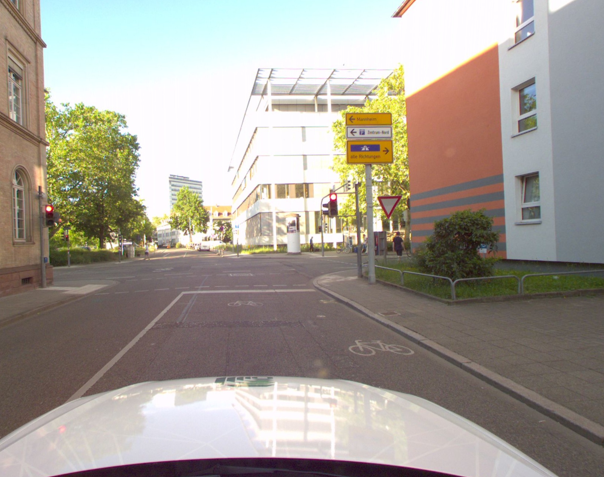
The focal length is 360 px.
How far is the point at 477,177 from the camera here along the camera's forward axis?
1432cm

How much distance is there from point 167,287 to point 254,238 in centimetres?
4053

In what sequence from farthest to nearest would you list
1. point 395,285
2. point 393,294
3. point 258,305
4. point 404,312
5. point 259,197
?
point 259,197, point 395,285, point 393,294, point 258,305, point 404,312

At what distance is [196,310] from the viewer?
778 centimetres

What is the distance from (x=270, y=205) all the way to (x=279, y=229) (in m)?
3.44

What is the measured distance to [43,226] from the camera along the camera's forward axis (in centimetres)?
1244

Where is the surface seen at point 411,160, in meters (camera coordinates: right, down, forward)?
(4.99, -3.66, 18.16)

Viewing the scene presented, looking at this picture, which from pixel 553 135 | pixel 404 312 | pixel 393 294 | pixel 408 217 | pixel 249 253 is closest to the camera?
pixel 404 312

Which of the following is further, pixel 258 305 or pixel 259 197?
pixel 259 197

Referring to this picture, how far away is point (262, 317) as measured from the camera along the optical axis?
7.35 m

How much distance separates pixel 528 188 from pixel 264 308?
9.68m

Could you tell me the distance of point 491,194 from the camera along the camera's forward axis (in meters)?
13.7

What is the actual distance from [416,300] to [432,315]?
148 cm

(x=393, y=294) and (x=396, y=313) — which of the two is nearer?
(x=396, y=313)

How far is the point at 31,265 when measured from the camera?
474 inches

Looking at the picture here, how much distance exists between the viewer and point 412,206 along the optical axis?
1825 cm

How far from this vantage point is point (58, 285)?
13.2 metres

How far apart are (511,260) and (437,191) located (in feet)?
14.4

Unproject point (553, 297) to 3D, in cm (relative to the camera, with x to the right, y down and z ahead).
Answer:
(508, 122, 846)

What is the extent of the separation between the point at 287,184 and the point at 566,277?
4478 centimetres

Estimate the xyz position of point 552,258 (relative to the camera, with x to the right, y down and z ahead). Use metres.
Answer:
(7.04, 0.58, 11.75)

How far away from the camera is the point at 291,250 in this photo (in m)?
36.6

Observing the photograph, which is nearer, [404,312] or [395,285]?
[404,312]
